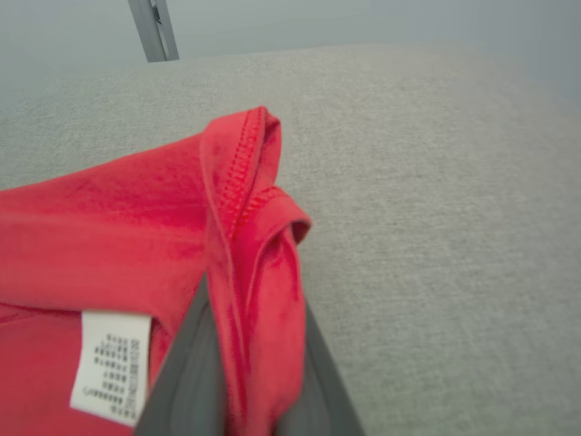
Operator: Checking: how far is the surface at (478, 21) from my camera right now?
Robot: 57.1 cm.
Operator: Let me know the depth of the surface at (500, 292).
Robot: 13.3 cm.
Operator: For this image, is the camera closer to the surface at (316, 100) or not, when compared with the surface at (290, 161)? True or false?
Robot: False.
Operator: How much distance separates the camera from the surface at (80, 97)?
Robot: 23.1 cm.
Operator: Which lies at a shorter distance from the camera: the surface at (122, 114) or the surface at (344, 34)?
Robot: The surface at (122, 114).
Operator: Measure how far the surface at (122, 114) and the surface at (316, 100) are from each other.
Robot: 14.7 cm.
